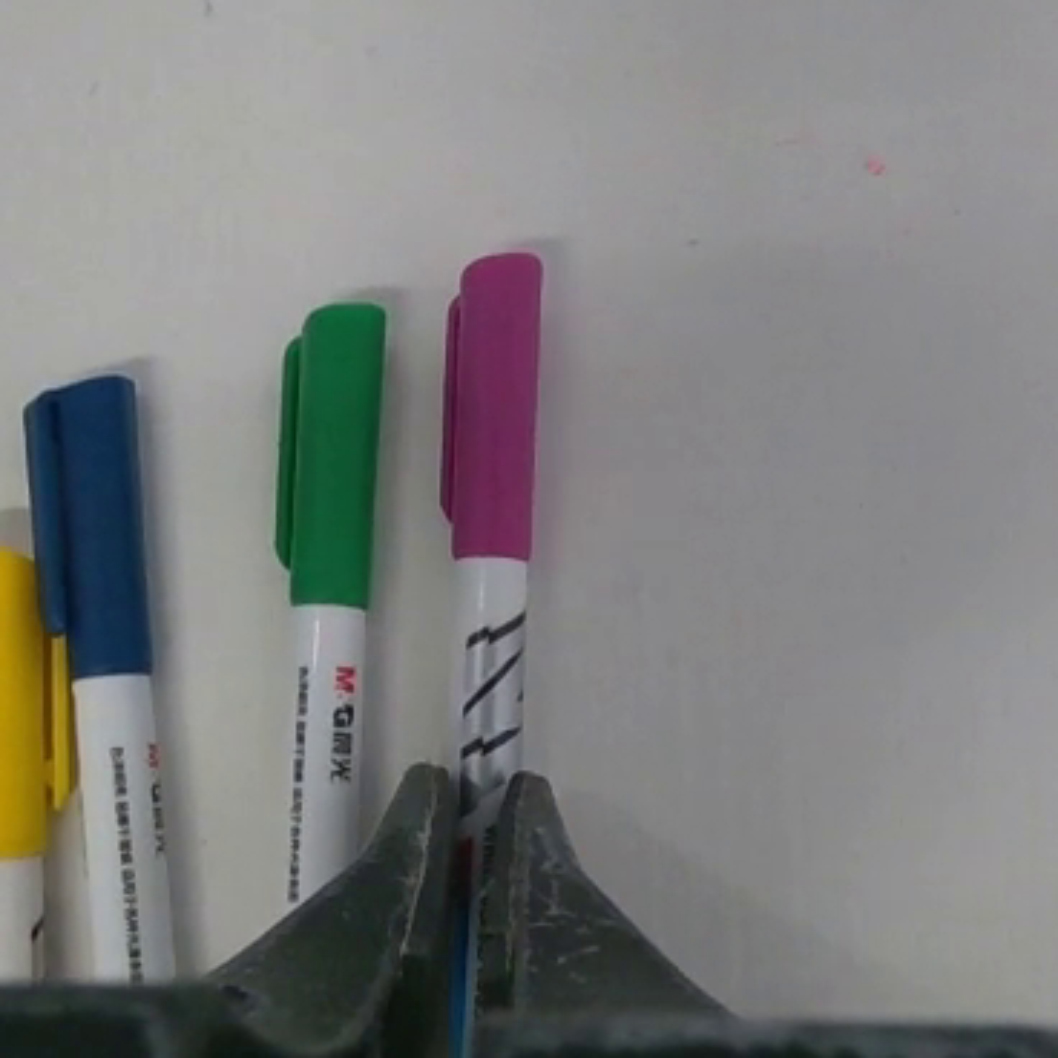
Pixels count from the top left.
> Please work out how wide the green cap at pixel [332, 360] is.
~14 millimetres
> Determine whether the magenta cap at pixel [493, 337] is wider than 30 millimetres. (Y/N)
N
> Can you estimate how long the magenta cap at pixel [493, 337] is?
~41 millimetres
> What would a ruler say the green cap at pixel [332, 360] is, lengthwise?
~41 millimetres
